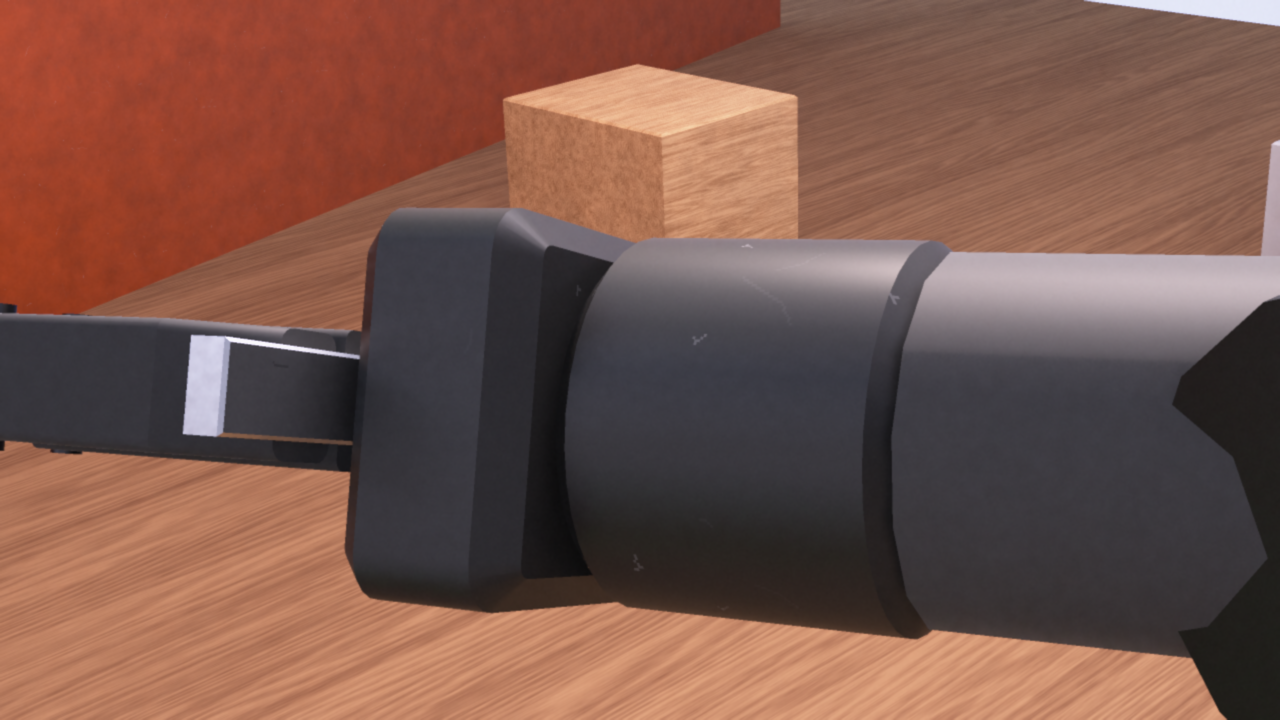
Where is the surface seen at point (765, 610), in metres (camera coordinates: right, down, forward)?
(0.016, 0.031, 0.228)

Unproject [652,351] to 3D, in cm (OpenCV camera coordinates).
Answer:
(0.2, -0.1, 22.3)

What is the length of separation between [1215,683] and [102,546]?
2499 millimetres

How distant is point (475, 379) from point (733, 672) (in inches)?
78.68

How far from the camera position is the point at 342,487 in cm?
269.7

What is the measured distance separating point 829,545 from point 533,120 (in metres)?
3.05

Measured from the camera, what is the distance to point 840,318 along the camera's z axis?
0.704 feet

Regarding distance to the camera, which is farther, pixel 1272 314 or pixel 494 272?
pixel 494 272

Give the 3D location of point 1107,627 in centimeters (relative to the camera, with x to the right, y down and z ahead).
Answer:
(5.4, 3.1, 20.8)

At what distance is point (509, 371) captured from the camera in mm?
223

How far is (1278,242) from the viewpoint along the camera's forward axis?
3000mm

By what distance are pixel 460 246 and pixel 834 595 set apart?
0.206 ft

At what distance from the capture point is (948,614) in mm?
217

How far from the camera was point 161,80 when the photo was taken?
11.544 feet

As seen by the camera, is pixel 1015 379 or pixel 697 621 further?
pixel 697 621

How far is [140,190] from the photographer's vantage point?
11.554 feet

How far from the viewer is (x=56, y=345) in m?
0.24

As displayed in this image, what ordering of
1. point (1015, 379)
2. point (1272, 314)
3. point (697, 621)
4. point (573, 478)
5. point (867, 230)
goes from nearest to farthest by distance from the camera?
point (1272, 314) → point (1015, 379) → point (573, 478) → point (697, 621) → point (867, 230)

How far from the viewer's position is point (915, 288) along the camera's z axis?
21.7 cm

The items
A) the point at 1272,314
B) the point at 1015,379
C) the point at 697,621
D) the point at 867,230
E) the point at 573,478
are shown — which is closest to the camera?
the point at 1272,314

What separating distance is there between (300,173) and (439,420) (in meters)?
3.76

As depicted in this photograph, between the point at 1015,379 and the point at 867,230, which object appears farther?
the point at 867,230

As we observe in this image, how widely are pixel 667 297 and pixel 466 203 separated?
381.7 centimetres
